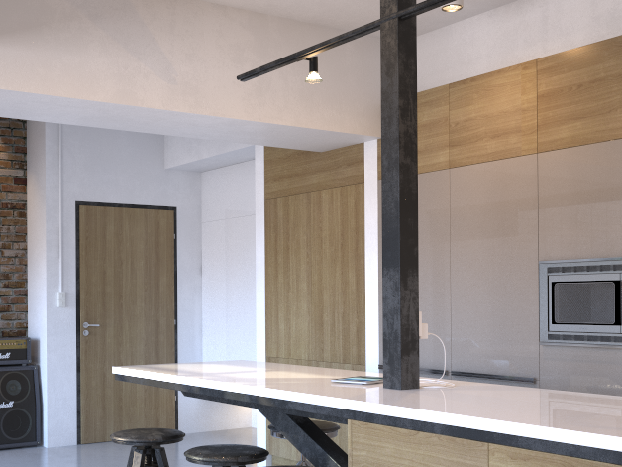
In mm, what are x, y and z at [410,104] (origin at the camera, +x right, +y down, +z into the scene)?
(376, -489, 3443)

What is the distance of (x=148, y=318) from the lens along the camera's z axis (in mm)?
7902

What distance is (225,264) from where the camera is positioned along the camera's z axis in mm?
7973

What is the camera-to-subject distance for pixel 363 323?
18.5 feet

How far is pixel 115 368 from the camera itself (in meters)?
4.48

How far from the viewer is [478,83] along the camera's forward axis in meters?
4.97

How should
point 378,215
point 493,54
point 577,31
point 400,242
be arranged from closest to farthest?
1. point 400,242
2. point 577,31
3. point 493,54
4. point 378,215

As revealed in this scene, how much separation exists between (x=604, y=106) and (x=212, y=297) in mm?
4585

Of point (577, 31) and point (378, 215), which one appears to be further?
point (378, 215)

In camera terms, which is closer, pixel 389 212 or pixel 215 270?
pixel 389 212

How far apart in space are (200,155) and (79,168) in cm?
107

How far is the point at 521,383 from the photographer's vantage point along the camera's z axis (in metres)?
4.64

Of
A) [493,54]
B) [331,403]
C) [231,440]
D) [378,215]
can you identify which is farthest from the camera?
[231,440]

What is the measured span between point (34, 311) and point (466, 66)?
4375 mm

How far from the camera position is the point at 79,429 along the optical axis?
293 inches

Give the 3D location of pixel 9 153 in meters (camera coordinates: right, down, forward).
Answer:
(-2.68, -0.72, 7.70)

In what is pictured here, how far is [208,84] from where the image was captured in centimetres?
480

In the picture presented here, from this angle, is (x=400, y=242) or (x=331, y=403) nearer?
(x=331, y=403)

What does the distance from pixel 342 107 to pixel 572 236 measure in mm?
1628

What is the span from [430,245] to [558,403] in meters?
2.33

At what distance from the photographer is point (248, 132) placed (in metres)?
5.28

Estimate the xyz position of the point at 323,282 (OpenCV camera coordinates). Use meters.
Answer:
(0.08, 0.33, 5.97)

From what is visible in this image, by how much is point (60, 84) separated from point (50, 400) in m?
3.84
